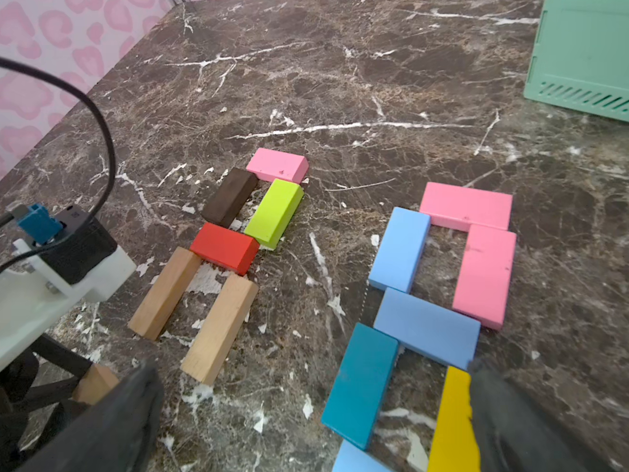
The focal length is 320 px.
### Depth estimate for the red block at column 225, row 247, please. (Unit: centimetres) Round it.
29 cm.

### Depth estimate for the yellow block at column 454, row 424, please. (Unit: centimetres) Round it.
18 cm.

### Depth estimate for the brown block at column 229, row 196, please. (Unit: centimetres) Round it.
32 cm.

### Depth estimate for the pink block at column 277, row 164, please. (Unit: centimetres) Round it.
33 cm.

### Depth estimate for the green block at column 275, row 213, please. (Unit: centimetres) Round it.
30 cm.

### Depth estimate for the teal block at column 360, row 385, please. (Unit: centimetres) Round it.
20 cm.

